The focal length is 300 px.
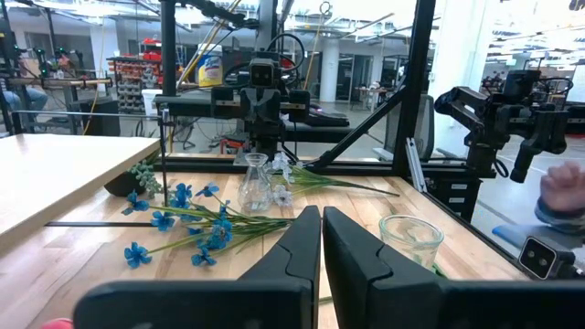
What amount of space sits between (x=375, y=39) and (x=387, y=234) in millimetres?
4164

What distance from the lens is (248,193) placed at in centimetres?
55.0

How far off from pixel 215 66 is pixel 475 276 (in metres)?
1.261

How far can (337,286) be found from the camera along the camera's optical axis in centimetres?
8.2

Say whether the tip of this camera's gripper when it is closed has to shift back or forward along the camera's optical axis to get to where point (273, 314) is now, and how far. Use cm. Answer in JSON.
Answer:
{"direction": "back", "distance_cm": 7.4}

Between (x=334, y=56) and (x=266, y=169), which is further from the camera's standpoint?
(x=334, y=56)

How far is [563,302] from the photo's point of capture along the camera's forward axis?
0.035 m

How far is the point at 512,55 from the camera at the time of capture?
3.882 metres

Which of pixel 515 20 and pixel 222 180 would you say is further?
pixel 515 20

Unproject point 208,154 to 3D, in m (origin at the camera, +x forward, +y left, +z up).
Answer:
(0.808, 0.236, 0.034)

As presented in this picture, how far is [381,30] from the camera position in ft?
12.621

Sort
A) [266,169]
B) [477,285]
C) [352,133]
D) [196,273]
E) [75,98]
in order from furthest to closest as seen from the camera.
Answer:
[75,98] > [352,133] > [266,169] > [196,273] > [477,285]

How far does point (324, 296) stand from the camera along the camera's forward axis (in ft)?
1.106

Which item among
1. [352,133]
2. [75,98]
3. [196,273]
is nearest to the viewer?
[196,273]

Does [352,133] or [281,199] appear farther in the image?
[352,133]

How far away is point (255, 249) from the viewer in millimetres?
418

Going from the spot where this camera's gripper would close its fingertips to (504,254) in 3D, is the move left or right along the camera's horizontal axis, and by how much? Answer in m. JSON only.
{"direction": "right", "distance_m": 0.303}

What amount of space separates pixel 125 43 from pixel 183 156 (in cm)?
375.1

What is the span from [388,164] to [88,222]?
683 millimetres

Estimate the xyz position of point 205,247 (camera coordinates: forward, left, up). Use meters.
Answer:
(0.396, 0.121, -0.107)

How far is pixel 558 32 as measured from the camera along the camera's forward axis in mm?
3746

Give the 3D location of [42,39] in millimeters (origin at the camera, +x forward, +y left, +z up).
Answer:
(3596, 3101, 1566)

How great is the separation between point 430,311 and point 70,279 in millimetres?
423

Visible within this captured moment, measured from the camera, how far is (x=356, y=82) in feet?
13.197

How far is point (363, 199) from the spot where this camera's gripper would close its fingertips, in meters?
0.531

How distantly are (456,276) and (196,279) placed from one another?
0.332m

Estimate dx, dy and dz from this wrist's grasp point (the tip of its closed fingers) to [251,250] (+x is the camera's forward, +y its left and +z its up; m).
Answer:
(0.305, 0.071, -0.098)
